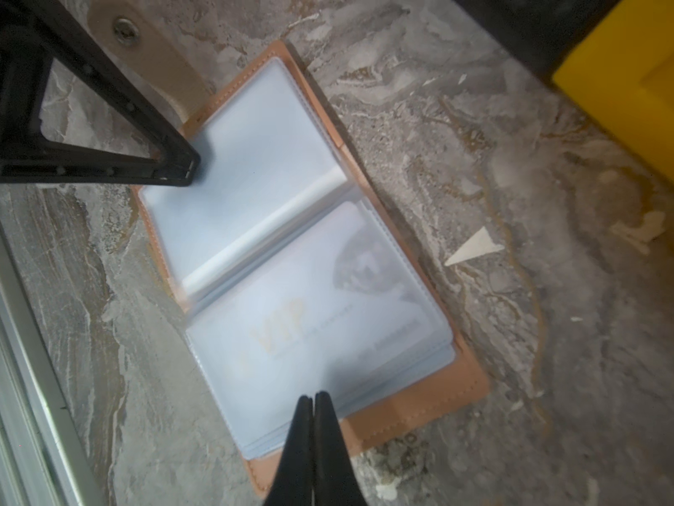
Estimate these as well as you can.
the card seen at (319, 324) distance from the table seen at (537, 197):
9.0 centimeters.
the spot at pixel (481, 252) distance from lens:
11.1 centimeters.
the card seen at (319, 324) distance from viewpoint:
11.0 centimeters.
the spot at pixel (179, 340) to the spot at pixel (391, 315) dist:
10.7 centimeters.
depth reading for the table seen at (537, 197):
10.8 centimeters.
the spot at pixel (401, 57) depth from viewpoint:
12.0 centimeters.
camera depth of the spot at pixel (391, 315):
10.5 centimeters.
